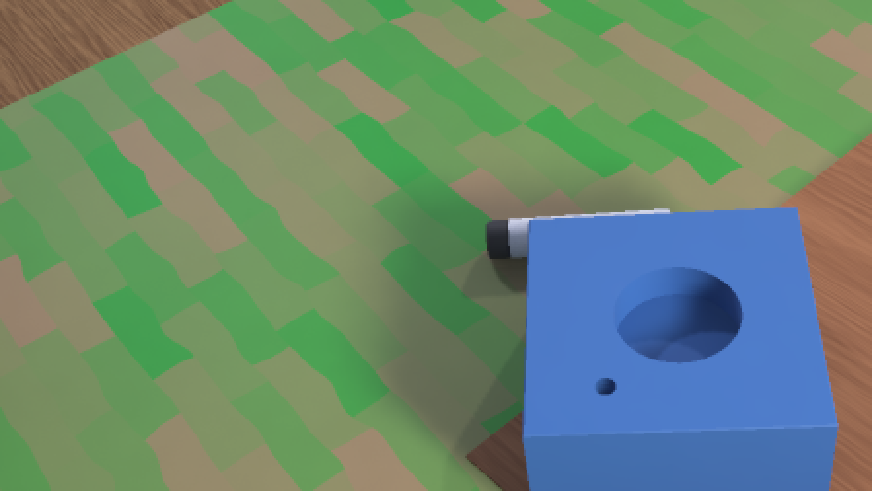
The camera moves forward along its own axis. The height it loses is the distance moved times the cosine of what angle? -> 46°
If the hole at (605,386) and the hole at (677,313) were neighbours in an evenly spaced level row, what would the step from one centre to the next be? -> 3.8 cm
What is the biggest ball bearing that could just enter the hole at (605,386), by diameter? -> 0.7 cm
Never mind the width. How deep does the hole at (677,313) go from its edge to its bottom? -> 1.4 cm
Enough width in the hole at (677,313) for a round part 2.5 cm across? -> Yes
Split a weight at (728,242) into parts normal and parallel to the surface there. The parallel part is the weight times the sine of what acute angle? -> 0°
